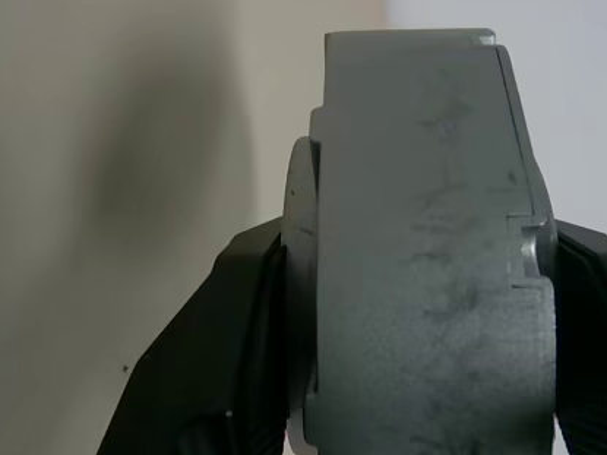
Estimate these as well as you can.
Question: How far from the camera would you say the point at (499, 353) is? Tell me briefly.
Answer: About 6.8 cm from the camera.

Question: Camera distance of the round grey motor housing @ (427, 290)? Answer in a sentence.
Answer: That's 6.9 cm.

Question: What distance is the point at (331, 370) from the camera at? Tell me briefly.
Answer: Looks like 6.9 cm.

Question: The point at (400, 278) — depth? Tell me briefly.
Answer: 7.0 cm from the camera.

